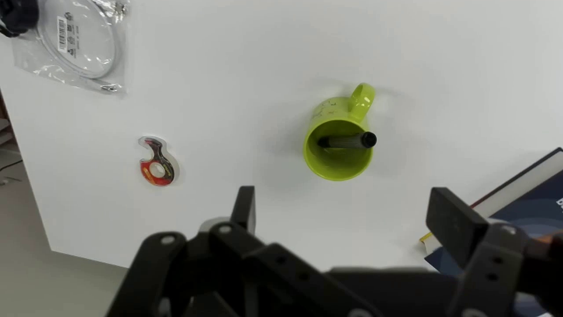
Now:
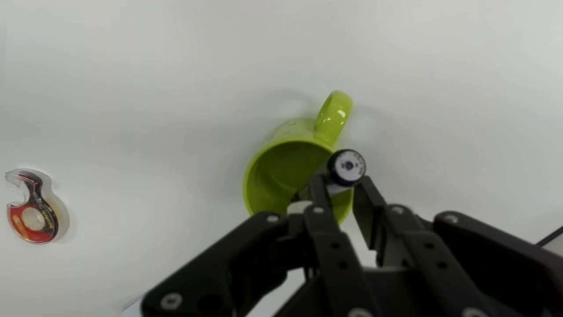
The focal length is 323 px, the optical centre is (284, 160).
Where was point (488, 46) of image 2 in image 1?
[473, 43]
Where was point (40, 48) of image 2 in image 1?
[160, 55]
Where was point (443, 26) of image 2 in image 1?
[440, 30]
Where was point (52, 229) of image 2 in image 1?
[170, 176]
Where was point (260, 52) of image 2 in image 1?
[310, 53]
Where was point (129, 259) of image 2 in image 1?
[220, 195]
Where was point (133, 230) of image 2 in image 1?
[223, 176]
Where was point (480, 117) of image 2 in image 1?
[467, 93]
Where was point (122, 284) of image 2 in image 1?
[216, 212]
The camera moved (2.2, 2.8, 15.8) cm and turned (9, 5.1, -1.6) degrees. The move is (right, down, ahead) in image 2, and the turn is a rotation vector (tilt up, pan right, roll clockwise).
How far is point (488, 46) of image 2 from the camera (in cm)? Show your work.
Same point in image 1: (473, 43)
Lens distortion: small
Without the rotation = (473, 43) rotated by (-9, -5.1, 1.6) degrees = (432, 106)
Disparity in y = 106 - 46 = 60 px
Pixels from centre = 106 - 160 = -54 px
Depth = (focal length * move down - pixels from centre * move ahead) / disparity = (323 * 2.8 - (-54) * 15.8) / 60 = (904.4 - (-853.2)) / 60 = 1757.6 / 60 = 29.3 cm
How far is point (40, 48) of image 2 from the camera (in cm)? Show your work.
Same point in image 1: (160, 55)
Lens distortion: small
Without the rotation = (160, 55) rotated by (-9, -5.1, 1.6) degrees = (134, 102)
Disparity in x = 134 - 40 = 94 px
Pixels from centre = 134 - 284 = -150 px
Depth = (focal length * move right - pixels from centre * move ahead) / disparity = (323 * 2.2 - (-150) * 15.8) / 94 = (710.6 - (-2370)) / 94 = 3080.6 / 94 = 32.8 cm
